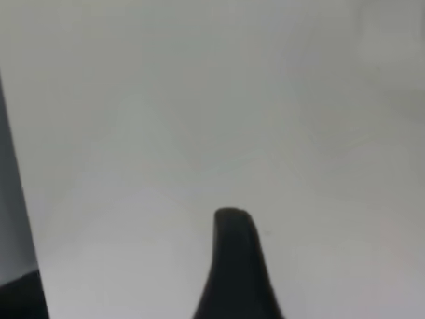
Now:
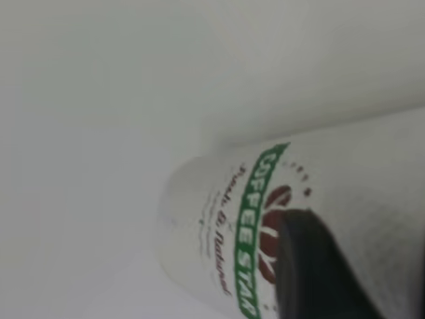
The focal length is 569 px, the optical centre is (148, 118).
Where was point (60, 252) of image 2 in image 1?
[142, 83]
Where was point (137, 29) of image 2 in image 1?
out of view
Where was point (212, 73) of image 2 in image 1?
out of view
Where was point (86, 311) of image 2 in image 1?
[157, 130]
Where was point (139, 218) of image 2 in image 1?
[239, 58]
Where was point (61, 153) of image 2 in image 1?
[169, 4]
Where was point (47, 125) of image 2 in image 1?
out of view
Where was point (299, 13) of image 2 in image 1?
out of view
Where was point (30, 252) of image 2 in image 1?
[104, 83]
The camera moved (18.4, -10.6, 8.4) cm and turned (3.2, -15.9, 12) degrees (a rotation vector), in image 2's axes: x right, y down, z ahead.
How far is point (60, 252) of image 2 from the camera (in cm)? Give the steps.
Same point in image 1: (142, 83)
Lens distortion: small
Corrected for the turn = (142, 83) rotated by (-3.2, 15.9, -12) degrees = (298, 99)
Disparity in x = 298 - 60 = 238 px
Pixels from centre = 298 - 148 = 150 px
Depth = (focal length * move right - pixels from centre * move ahead) / disparity = (569 * 18.4 - 150 * 8.4) / 238 = (10469.6 - 1260) / 238 = 9209.6 / 238 = 38.7 cm
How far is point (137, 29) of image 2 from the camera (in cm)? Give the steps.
Same point in image 1: out of view, so can't triangulate
Depth ≈ 30.0 cm
